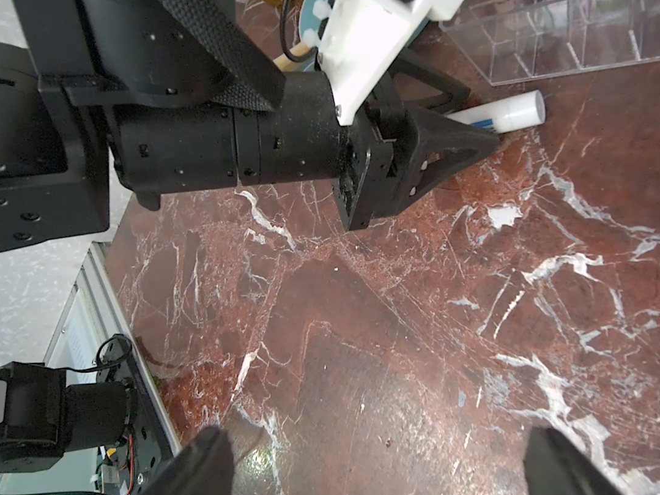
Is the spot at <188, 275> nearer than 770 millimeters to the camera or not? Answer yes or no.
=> yes
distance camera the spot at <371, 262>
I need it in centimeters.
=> roughly 31.6 centimeters
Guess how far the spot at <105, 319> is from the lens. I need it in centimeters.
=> roughly 64.1 centimeters
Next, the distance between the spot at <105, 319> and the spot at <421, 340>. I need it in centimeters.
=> roughly 52.6 centimeters
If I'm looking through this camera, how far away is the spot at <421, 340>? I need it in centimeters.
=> roughly 27.6 centimeters
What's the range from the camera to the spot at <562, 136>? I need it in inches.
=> roughly 9.0 inches
